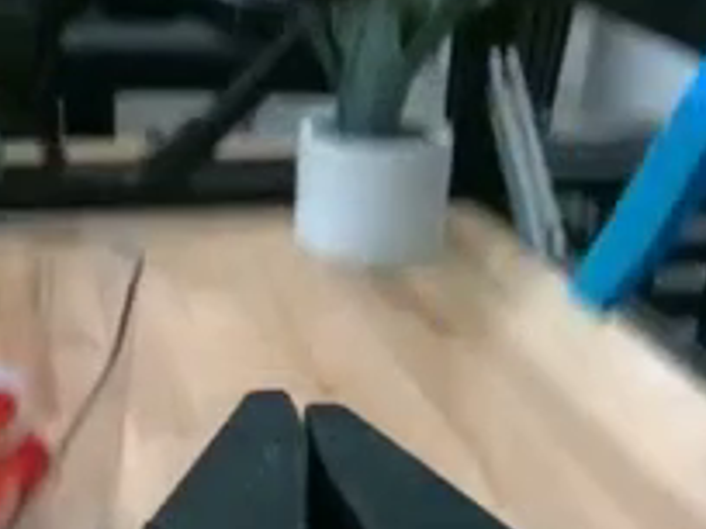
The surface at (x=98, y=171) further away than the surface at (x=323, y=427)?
Yes.
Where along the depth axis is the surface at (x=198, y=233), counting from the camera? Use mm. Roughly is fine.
752 mm.
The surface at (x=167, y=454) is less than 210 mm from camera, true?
No.
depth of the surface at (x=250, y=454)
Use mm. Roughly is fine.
91 mm.
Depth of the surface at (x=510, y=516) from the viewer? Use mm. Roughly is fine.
460 mm.
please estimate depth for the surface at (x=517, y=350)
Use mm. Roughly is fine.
608 mm.
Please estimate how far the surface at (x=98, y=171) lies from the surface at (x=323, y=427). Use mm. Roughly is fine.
741 mm.
